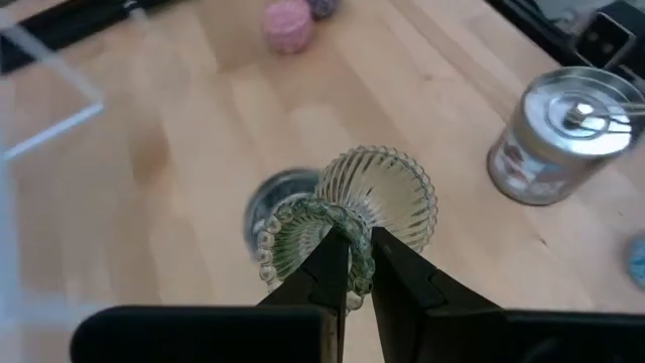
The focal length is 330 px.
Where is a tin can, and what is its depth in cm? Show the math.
Location: (554, 146)
Edge pixels: (528, 87), (594, 172)
Span in the image = sqrt((594 - 528)^2 + (172 - 87)^2) = 108 px
Physical span: about 8.0 cm
Depth = focal length * physical span / span in the image = 330 * 8.0 / 108 = 24.4 cm
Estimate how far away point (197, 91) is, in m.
0.416
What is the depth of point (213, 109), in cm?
39.9
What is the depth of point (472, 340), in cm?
4.2
